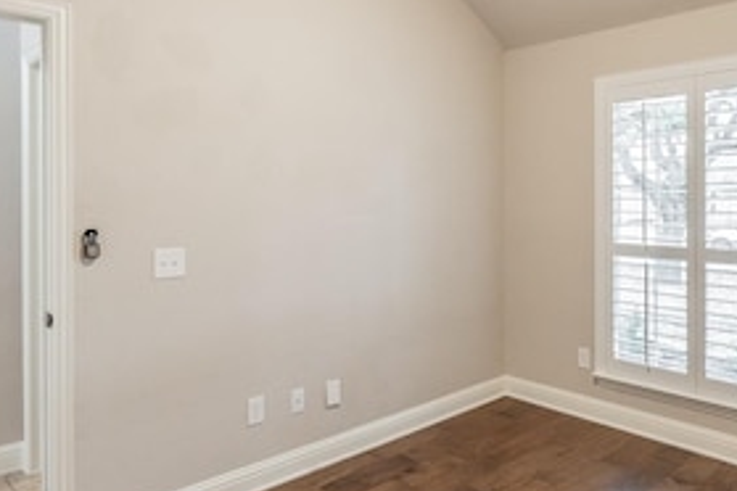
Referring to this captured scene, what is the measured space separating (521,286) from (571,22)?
1.71 m

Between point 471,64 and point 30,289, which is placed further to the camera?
point 471,64

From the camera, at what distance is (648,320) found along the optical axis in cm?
343

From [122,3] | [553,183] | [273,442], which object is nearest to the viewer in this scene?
[122,3]

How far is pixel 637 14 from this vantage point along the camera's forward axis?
10.8ft

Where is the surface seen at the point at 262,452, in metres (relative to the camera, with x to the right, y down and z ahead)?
(-0.46, 0.96, 3.16)

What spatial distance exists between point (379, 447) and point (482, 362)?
3.21 ft

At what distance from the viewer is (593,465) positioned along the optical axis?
316 cm

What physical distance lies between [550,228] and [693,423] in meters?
1.38

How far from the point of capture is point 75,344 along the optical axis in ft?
8.57

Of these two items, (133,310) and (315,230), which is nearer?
(133,310)

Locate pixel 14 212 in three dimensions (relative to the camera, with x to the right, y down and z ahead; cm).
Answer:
(-174, -19, 348)

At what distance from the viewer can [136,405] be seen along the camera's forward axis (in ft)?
9.11

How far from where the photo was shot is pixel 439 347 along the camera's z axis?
389cm

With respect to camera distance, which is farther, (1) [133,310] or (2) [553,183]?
(2) [553,183]

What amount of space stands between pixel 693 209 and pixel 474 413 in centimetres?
180

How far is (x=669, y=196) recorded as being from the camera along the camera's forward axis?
10.7ft

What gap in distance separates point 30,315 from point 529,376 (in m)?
2.84

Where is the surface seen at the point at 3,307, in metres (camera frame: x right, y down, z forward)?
(-1.77, 0.29, 3.49)

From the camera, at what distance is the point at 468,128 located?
13.0 feet

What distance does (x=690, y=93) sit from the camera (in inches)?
123

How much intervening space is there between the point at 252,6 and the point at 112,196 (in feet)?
3.50

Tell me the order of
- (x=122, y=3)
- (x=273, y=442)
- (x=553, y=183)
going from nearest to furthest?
(x=122, y=3) → (x=273, y=442) → (x=553, y=183)
